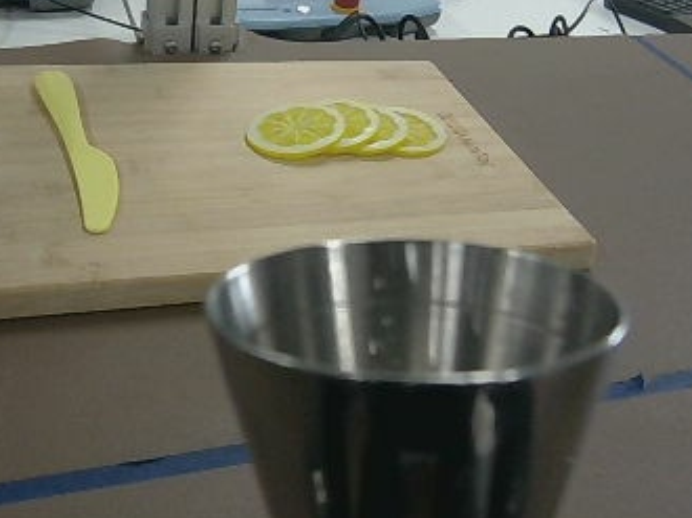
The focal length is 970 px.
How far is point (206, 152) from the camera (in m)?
0.555
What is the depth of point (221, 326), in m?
0.143
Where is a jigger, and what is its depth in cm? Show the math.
Position in the image: (449, 416)
Edges: (244, 427), (584, 427)
Size in the image = 584 - 244 = 340 px
True size ≈ 4.9 cm
Distance from the camera = focal length × true size / size in the image = 970 × 4.9 / 340 = 14.0 cm
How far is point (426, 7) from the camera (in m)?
1.086
